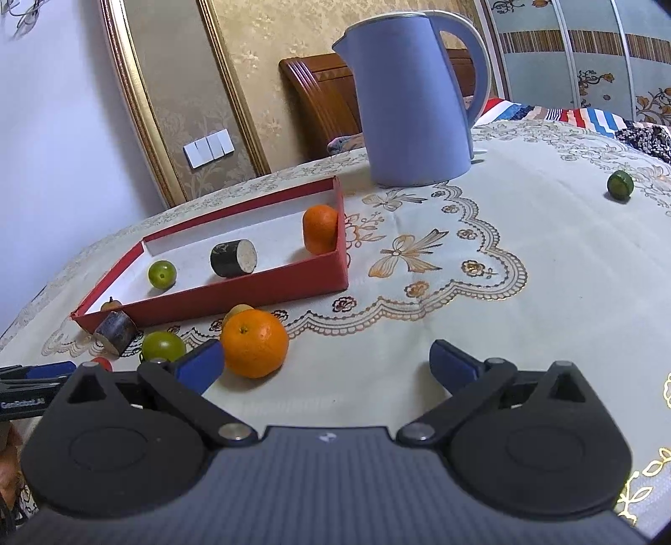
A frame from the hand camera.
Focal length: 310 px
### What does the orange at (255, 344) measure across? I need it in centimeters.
4.3

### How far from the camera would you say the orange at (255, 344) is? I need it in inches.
6.8

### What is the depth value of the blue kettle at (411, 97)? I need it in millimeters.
337

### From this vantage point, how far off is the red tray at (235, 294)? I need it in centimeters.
24.3

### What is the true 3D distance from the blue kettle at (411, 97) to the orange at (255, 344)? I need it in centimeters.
33.5

